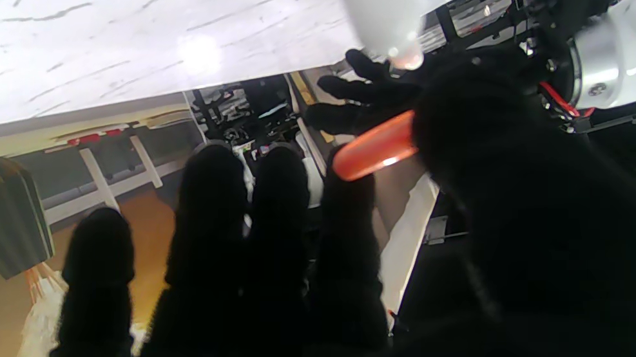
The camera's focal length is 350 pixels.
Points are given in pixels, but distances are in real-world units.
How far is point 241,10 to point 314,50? About 10 inches
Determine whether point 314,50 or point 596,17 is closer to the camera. Point 596,17
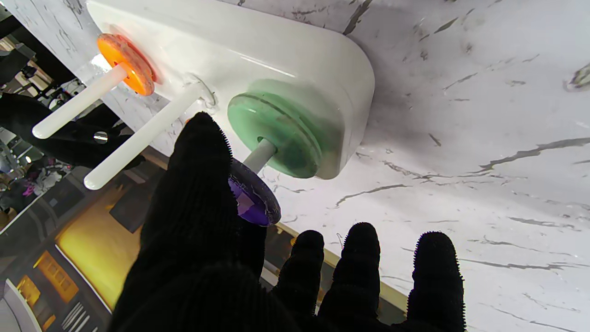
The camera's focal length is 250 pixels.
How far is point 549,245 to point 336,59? About 6 inches
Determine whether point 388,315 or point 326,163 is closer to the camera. Point 326,163
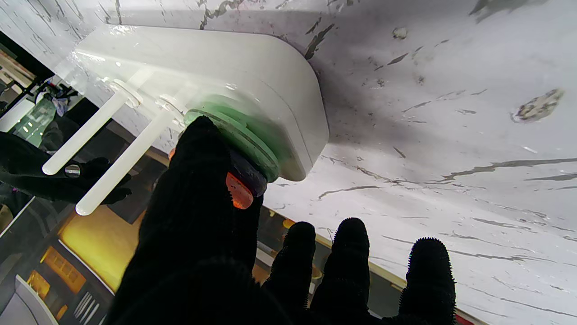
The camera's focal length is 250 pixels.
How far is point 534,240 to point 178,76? About 8 inches
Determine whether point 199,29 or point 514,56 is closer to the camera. Point 514,56
